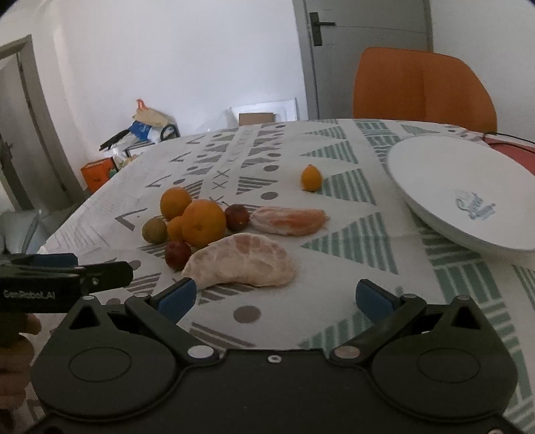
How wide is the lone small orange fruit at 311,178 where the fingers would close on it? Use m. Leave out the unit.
0.024
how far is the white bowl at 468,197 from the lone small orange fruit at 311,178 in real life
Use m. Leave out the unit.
0.180
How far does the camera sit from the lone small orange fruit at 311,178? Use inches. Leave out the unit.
10.2
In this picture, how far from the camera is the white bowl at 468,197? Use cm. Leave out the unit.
21.2
